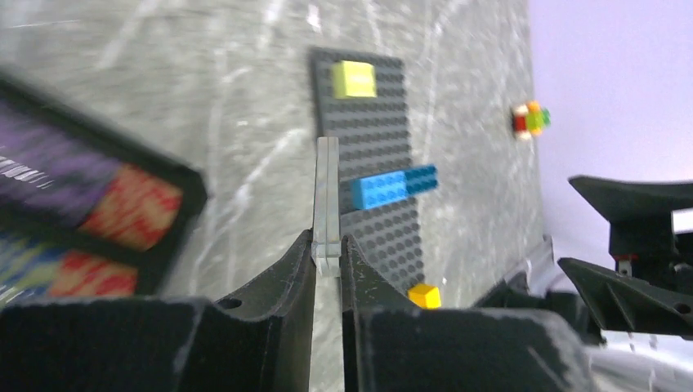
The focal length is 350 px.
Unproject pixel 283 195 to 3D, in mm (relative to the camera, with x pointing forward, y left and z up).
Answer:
(327, 57, 2)

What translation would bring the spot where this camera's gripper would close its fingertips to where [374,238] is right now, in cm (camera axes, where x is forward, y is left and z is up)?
(23.2, -3.8, -2.5)

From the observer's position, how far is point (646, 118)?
2.146 ft

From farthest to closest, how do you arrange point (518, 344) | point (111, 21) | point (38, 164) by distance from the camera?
point (111, 21) > point (38, 164) > point (518, 344)

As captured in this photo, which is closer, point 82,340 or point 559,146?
point 82,340

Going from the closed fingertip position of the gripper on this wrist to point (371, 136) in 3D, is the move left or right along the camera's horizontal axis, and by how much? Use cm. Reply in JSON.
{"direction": "right", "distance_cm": 3.4}

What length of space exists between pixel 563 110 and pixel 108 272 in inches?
33.38

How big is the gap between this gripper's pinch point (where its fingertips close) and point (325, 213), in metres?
0.018

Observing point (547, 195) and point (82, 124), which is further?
point (547, 195)

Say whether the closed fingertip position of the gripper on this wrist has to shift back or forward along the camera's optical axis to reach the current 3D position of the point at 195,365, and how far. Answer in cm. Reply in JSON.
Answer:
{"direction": "back", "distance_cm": 11.3}

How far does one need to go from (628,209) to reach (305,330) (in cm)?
36.7

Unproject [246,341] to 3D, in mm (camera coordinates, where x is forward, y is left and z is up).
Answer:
(46, 13, -19)

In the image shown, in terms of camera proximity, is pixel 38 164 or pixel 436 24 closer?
pixel 38 164

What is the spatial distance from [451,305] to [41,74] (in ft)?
1.729

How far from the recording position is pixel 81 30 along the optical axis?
22.1 centimetres

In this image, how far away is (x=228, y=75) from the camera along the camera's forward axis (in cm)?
28.9

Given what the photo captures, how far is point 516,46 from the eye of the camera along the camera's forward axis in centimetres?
69.3

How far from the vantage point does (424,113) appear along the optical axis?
480 mm

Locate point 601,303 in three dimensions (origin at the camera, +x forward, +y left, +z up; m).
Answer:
(0.298, -0.219, -0.090)

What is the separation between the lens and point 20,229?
0.531 feet

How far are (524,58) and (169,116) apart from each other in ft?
2.351

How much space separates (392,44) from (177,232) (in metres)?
0.342

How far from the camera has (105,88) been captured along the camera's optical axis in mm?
230

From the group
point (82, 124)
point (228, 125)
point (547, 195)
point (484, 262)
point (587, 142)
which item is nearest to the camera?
point (82, 124)

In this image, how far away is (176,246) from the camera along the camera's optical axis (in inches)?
8.32

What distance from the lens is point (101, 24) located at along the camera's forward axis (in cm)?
22.9

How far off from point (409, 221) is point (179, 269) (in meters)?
0.259
